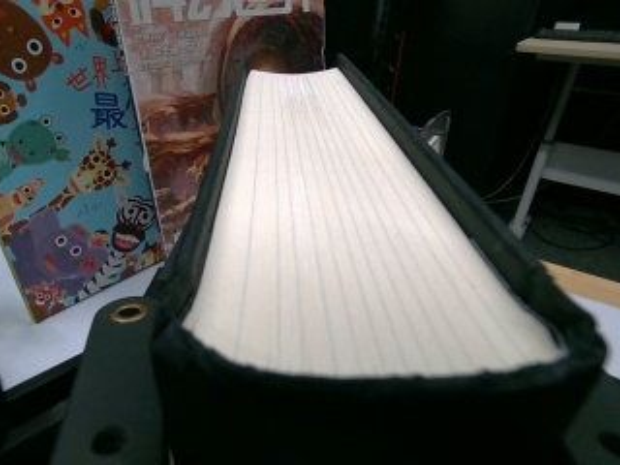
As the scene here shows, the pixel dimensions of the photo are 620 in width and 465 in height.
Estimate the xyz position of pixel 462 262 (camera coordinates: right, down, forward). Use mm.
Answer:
(29, 6, 85)

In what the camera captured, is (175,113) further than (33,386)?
Yes

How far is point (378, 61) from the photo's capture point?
6.367 ft

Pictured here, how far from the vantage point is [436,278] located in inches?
3.21

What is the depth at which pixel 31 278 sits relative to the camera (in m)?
0.301

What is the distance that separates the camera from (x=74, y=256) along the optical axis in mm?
321

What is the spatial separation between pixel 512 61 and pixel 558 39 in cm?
12.9

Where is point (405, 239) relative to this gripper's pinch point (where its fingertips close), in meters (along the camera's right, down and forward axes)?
(0.022, -0.005, -0.020)

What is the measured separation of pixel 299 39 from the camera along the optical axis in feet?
1.170

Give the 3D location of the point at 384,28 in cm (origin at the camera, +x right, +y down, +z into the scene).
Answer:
(32.1, -89.4, 187.1)

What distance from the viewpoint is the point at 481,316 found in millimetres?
73

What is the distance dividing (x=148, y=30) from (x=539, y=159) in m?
1.696

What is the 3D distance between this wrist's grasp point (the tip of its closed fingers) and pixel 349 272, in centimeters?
3.1

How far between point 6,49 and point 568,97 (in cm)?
171.4

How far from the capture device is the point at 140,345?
0.230 ft

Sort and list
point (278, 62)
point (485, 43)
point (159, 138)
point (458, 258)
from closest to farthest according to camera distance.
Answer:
point (458, 258), point (159, 138), point (278, 62), point (485, 43)

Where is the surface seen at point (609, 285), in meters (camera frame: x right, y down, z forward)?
(0.279, 0.050, 0.420)

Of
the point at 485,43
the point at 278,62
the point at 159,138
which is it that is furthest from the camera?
the point at 485,43

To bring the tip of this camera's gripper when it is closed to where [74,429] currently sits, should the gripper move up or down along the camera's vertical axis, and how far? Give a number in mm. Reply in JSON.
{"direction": "down", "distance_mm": 20}

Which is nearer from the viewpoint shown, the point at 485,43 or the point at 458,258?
the point at 458,258

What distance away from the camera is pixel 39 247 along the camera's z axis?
0.974 ft

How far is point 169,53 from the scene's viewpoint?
27.4cm

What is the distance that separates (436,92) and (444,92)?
1.74 inches

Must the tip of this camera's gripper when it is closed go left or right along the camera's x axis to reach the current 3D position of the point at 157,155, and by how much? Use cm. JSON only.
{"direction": "left", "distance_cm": 10.5}

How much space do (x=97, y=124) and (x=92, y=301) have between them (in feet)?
0.481

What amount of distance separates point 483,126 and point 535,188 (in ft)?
1.171

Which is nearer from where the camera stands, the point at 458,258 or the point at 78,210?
the point at 458,258
